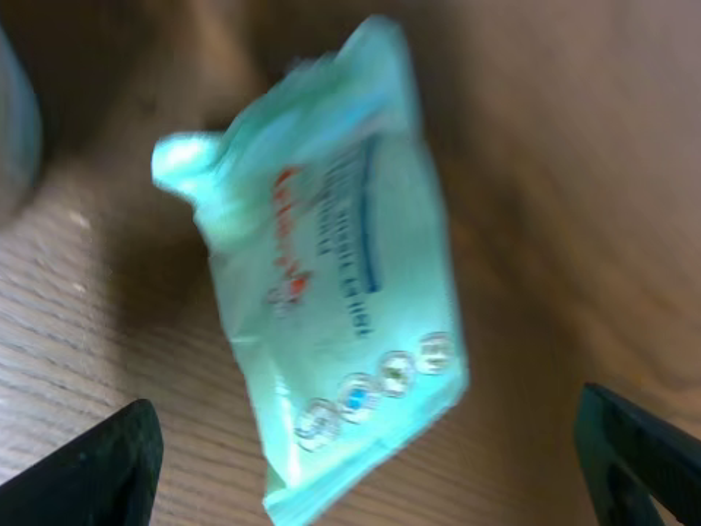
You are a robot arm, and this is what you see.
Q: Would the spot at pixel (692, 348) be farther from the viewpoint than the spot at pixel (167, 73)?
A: Yes.
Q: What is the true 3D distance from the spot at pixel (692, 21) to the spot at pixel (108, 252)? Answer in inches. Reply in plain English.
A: 11.3 inches
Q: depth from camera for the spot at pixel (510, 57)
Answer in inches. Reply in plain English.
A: Roughly 7.2 inches from the viewpoint.
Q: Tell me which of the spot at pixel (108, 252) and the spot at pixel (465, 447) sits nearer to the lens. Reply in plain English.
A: The spot at pixel (108, 252) is nearer.
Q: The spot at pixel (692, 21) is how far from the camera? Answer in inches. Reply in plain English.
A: I'd estimate 9.2 inches.
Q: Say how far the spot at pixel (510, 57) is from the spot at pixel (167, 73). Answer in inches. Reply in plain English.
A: Estimated: 5.0 inches.
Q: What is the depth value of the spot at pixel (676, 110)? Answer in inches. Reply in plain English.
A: About 9.3 inches from the camera.
